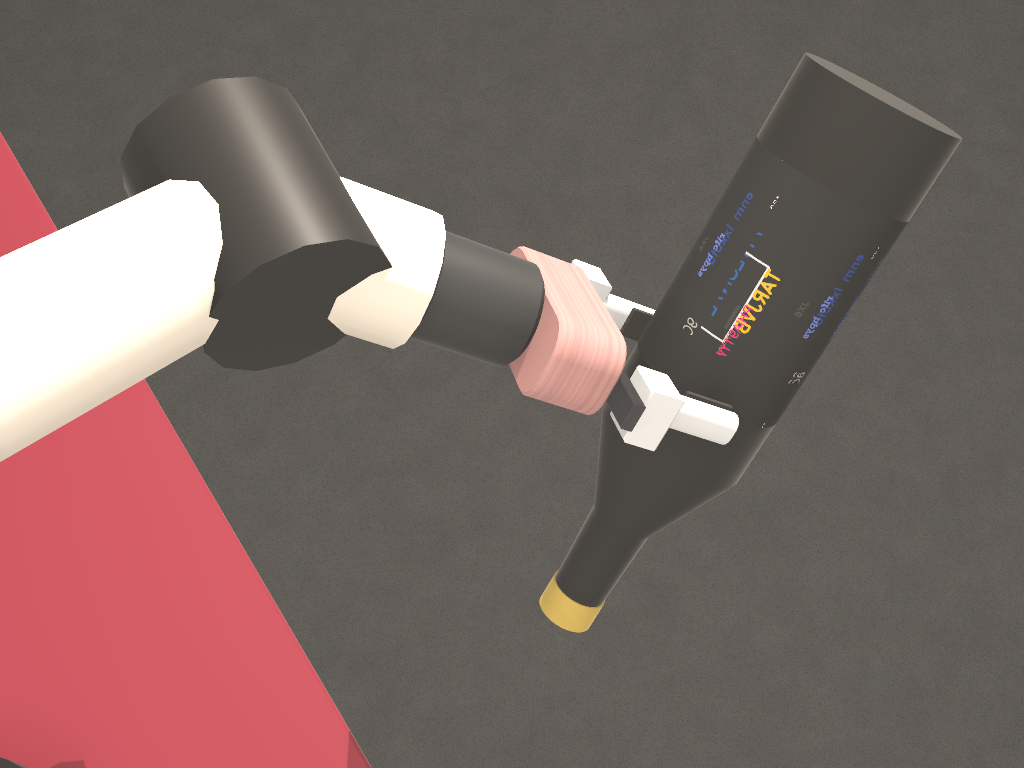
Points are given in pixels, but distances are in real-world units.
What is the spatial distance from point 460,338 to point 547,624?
3.931ft

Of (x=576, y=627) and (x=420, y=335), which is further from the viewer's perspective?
(x=576, y=627)

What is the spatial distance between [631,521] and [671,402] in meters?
0.106

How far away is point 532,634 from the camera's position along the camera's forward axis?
1.641m

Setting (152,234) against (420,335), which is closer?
(152,234)

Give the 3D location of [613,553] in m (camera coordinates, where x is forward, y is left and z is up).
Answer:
(0.596, -0.051, -0.084)

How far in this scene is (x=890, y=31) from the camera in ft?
6.916

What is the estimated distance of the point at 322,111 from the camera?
202.4 centimetres

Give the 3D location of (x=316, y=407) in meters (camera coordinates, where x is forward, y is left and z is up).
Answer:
(1.786, 0.292, -0.035)

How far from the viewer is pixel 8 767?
0.635 meters

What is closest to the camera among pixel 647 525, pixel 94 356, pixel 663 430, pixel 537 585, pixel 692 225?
pixel 94 356

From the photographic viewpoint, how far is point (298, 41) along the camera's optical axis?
209.0 cm

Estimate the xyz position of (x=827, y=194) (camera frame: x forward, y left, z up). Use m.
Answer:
(0.494, -0.130, 0.078)

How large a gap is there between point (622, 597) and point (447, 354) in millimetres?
455

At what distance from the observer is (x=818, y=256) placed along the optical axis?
0.504 meters

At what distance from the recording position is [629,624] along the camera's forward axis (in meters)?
1.648

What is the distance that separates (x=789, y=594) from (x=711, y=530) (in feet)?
0.454

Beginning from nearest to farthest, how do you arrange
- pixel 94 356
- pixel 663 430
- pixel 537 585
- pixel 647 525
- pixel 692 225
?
1. pixel 94 356
2. pixel 663 430
3. pixel 647 525
4. pixel 537 585
5. pixel 692 225

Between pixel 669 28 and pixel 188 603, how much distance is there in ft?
5.442

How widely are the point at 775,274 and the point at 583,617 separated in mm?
211

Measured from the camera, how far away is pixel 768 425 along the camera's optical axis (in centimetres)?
55.1

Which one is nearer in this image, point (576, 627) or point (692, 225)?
point (576, 627)

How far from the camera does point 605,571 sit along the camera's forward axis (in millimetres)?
601
